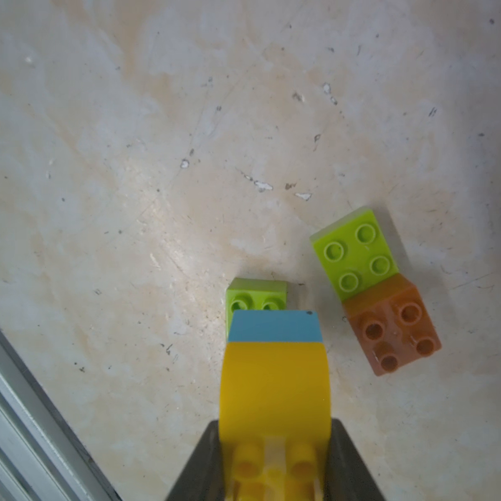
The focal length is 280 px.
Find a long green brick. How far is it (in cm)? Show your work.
Position in the image: (350, 246)
Edge pixels: (323, 268), (384, 238)
Size in pixels = √((384 − 323)² + (268 − 238)²) = 68 px
Real size ≈ 3.2 cm
Distance = focal length × real size / size in pixels = 280 × 3.2 / 68 = 13.2 cm
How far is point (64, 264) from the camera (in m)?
0.17
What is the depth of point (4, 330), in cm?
18.3
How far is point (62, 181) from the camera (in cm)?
15.7
